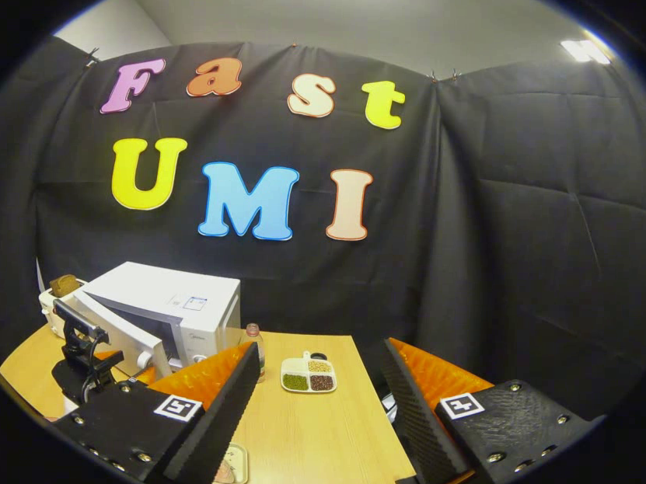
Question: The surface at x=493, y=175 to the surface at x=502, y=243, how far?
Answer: That's roughly 24 cm.

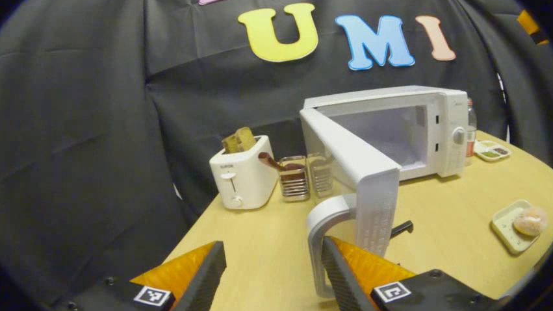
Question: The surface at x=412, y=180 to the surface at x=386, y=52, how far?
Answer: That's roughly 68 cm.

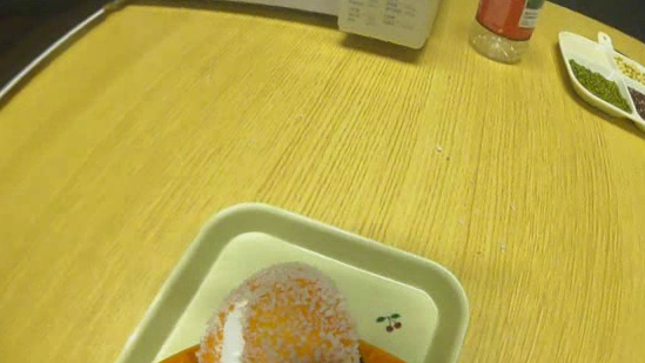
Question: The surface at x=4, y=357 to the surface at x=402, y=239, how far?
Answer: That's roughly 27 cm.

